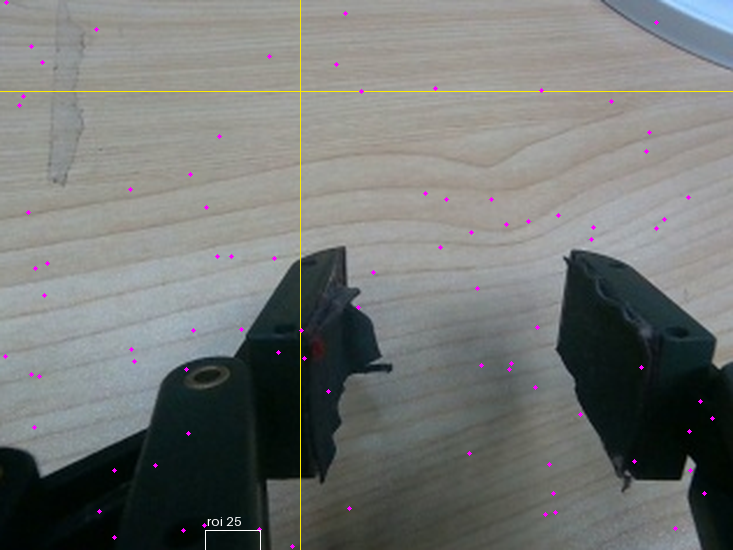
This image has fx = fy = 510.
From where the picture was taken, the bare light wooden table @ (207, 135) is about 16 cm away.
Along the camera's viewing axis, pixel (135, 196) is 15 cm out.
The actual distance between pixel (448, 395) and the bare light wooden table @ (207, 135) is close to 11 cm.
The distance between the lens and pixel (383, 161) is 16 cm.
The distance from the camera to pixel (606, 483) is 11 cm.
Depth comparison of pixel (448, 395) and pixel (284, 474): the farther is pixel (448, 395).
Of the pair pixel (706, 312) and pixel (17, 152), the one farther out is pixel (17, 152).
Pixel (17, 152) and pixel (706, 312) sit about 20 cm from each other.
